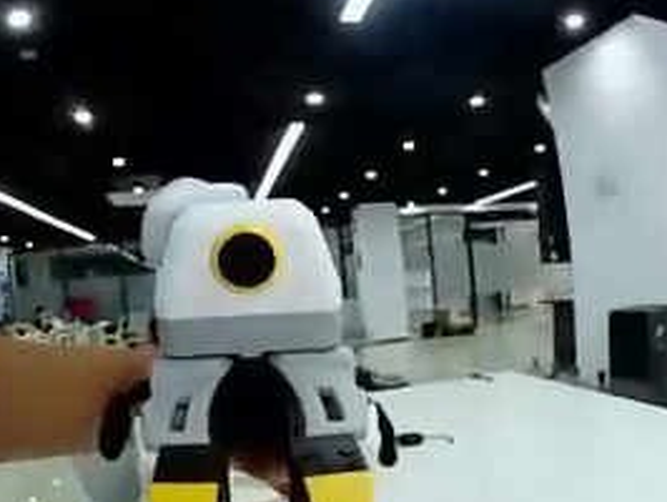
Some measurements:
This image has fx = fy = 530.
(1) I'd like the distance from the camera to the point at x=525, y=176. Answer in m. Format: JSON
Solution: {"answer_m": 5.724}
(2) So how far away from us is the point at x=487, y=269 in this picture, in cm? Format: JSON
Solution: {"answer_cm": 607.6}
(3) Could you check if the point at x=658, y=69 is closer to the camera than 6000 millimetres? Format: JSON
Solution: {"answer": true}
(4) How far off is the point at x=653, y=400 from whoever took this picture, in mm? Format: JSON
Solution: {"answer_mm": 2421}
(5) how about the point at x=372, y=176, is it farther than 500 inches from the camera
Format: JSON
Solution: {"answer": false}
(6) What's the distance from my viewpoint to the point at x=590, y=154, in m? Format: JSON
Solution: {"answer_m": 3.180}
